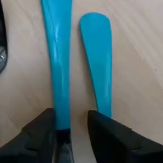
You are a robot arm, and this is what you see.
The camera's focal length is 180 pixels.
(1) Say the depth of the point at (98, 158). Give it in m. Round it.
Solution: approximately 0.09m
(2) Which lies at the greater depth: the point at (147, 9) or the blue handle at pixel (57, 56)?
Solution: the point at (147, 9)
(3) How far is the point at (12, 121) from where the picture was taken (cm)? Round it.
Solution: approximately 11cm
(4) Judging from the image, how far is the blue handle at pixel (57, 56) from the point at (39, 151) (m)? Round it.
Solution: approximately 0.06m
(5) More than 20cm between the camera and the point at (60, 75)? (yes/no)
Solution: no
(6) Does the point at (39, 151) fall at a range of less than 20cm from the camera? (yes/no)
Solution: yes
